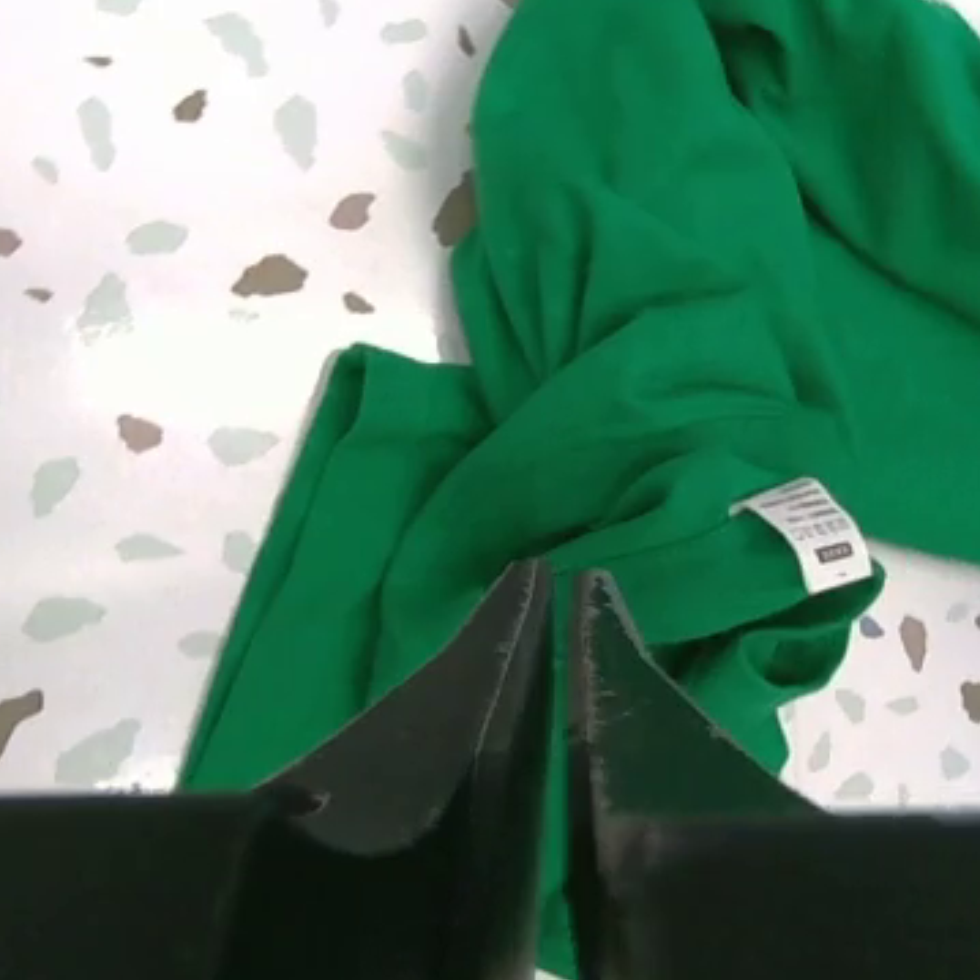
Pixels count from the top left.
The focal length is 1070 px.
Operator: Would a rule saying the gripper must be to the right of the white care label at pixel <803, 511>, in the camera's view, be satisfied?
1) yes
2) no
Robot: 2
Operator: If you read the photo like a line of Hebrew text, does the white care label at pixel <803, 511> come before or after the middle?
1) after
2) before
Robot: 2
Operator: Which image half, left or right, should the arm drop a lid in so it is on the other side from the part of the green cloth at pixel <798, 236>?
1) left
2) right
Robot: 1
Operator: Suppose two copies of the green cloth at pixel <798, 236> slid sideways at the same speed in opposite directions. Which way, right or left, is the one that exits the photo last going?
1) right
2) left
Robot: 2
